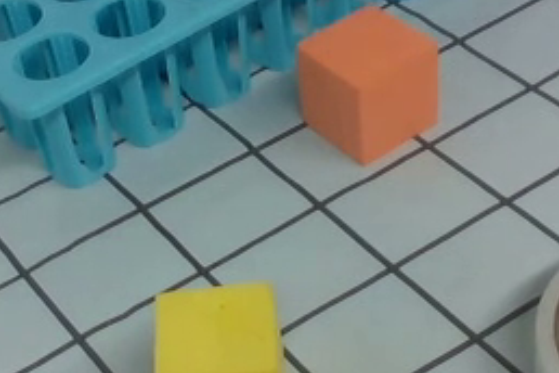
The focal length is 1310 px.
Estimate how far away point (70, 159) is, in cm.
46.6
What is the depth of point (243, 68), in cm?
50.6
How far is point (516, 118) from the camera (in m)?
0.471
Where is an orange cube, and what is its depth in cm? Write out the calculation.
Location: (371, 68)
Opposite edges: (303, 117), (435, 51)
Size in the image = √((435 - 303)² + (117 - 51)²) = 148 px
Actual size ≈ 5.4 cm
Distance = focal length × actual size / size in the image = 1310 × 5.4 / 148 = 47.8 cm
